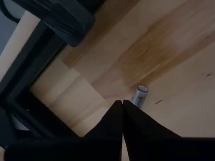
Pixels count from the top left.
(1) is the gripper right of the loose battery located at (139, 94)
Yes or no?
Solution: No
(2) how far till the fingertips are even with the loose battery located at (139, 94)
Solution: Something like 0.4 in.
